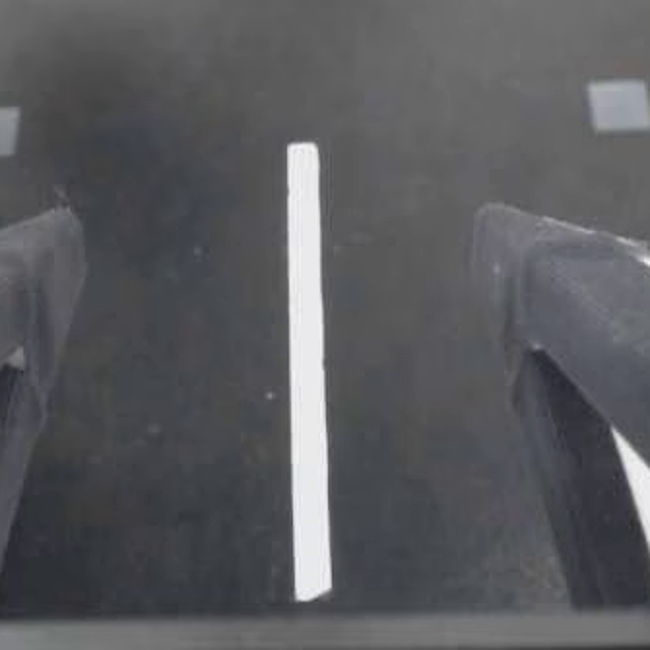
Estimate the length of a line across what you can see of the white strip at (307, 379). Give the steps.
True size ≈ 14.7 cm
Endpoints: (301, 142), (313, 598)
Size in pixels = √((313 − 301)² + (598 − 142)²) = 456 px
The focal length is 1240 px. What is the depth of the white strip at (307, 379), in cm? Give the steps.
Depth = focal length × true size ÷ size in pixels = 1240 × 14.7 ÷ 456 = 40.0 cm
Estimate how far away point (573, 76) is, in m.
0.423
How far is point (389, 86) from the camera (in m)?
0.424
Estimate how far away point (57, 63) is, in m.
0.436
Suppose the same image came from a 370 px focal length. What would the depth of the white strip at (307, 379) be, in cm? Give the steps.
Depth = focal length × true size ÷ size in pixels = 370 × 14.7 ÷ 456 = 11.9 cm
